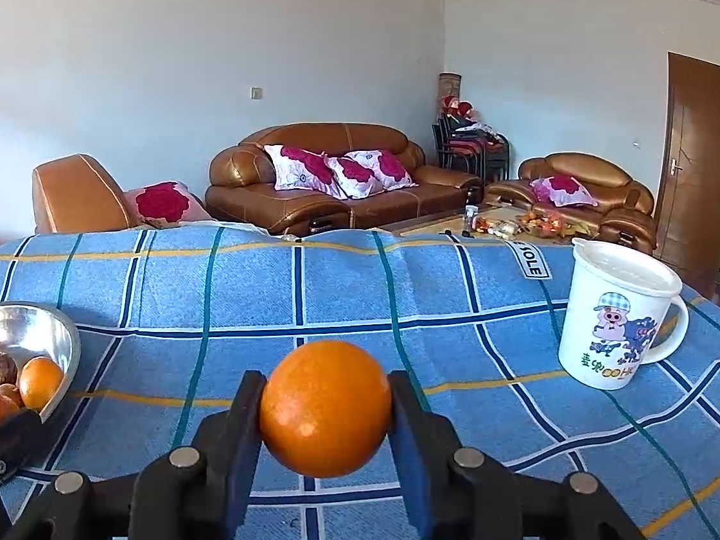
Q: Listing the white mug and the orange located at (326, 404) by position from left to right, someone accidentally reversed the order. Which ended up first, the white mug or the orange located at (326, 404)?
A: the white mug
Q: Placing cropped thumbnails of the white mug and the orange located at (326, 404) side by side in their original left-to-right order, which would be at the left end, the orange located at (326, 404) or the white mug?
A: the orange
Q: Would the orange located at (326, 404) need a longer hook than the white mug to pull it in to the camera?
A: no
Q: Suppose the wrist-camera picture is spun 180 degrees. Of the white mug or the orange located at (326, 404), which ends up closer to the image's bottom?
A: the white mug
